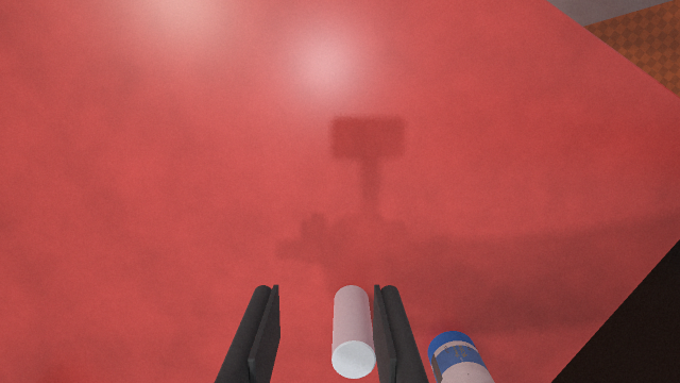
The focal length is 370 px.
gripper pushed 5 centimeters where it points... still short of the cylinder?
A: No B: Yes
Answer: B: Yes
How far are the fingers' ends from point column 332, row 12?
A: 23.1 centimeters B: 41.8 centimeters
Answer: A: 23.1 centimeters
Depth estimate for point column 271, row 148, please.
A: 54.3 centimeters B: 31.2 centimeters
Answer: B: 31.2 centimeters
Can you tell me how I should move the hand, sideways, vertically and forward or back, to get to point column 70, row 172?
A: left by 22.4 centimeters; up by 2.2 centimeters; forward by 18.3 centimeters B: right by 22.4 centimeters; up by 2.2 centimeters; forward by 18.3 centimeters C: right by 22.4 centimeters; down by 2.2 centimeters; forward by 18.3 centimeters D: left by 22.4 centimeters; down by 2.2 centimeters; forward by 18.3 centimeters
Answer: A: left by 22.4 centimeters; up by 2.2 centimeters; forward by 18.3 centimeters
